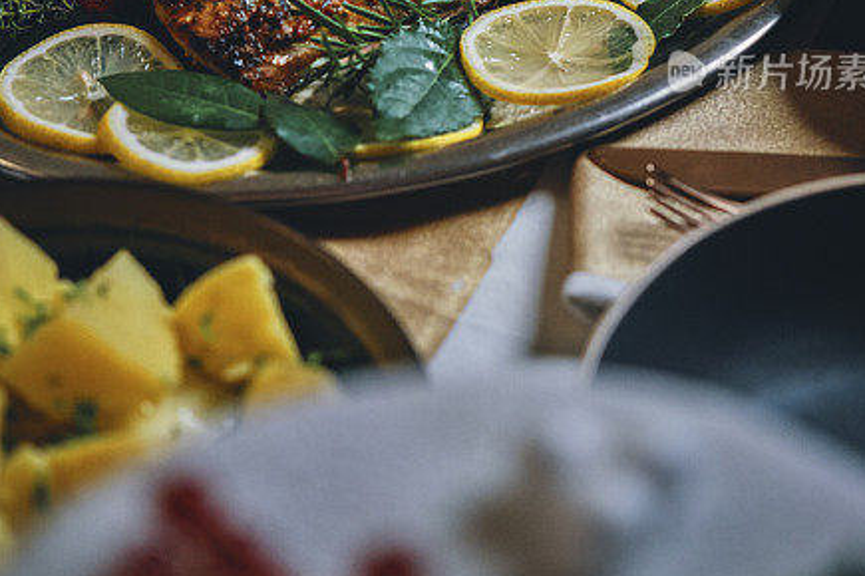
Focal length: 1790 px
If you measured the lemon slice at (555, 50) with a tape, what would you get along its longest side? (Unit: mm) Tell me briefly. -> Roughly 59 mm.
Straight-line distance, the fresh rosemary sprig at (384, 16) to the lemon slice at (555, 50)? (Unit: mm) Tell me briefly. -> I get 56 mm.
